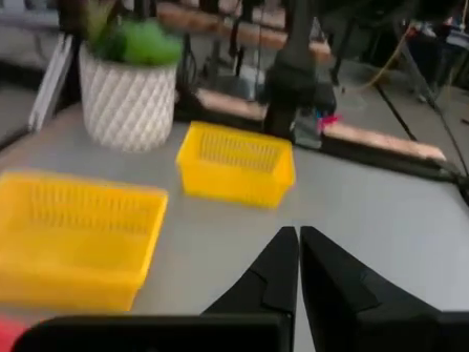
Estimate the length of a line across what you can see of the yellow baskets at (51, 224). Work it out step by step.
Actual size ≈ 12.6 cm
Edges: (42, 307), (58, 174)
Size in the image = √((58 − 42)² + (307 − 174)²) = 134 px
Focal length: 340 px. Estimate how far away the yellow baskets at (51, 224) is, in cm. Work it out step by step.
Depth = focal length × actual size ÷ size in the image = 340 × 12.6 ÷ 134 = 32.0 cm
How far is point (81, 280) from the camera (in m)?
0.257
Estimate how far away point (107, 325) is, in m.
0.035
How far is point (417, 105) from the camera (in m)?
4.013
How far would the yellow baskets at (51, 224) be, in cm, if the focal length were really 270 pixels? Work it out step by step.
Depth = focal length × actual size ÷ size in the image = 270 × 12.6 ÷ 134 = 25.4 cm
